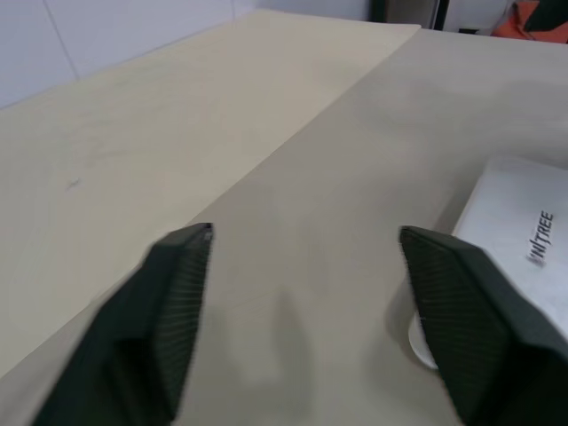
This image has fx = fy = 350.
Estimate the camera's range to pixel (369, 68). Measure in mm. 479 mm, roughly.
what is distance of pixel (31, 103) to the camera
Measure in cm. About 43.8 cm.
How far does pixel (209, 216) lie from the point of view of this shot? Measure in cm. That's 26.2 cm.
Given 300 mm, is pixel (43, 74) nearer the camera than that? No.
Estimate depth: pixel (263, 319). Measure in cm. 19.6 cm from the camera.
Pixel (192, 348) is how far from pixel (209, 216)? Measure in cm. Close to 18.8 cm.
